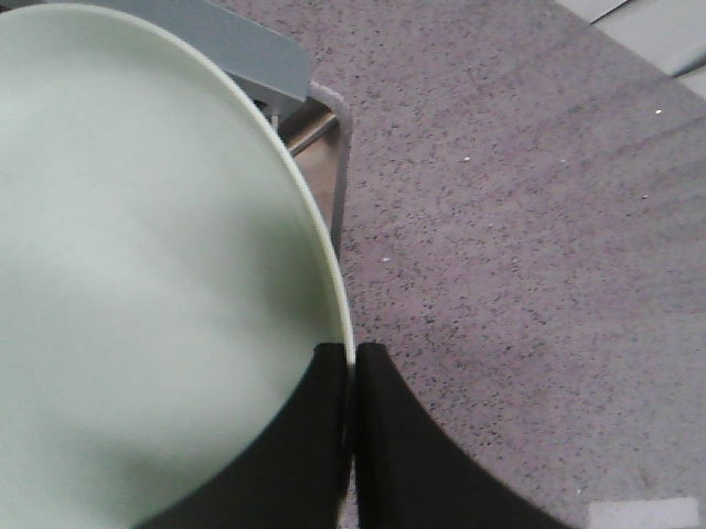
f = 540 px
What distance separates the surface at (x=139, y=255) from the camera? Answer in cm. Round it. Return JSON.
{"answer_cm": 15}
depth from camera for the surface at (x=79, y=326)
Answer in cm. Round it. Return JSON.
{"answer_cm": 15}
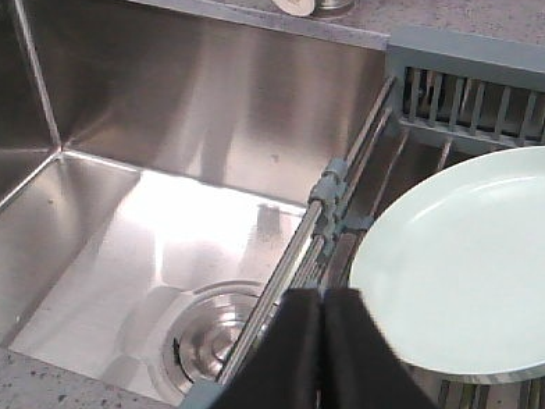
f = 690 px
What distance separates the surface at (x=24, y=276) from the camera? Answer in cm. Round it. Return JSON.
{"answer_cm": 63}
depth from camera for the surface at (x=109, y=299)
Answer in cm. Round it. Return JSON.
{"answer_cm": 61}
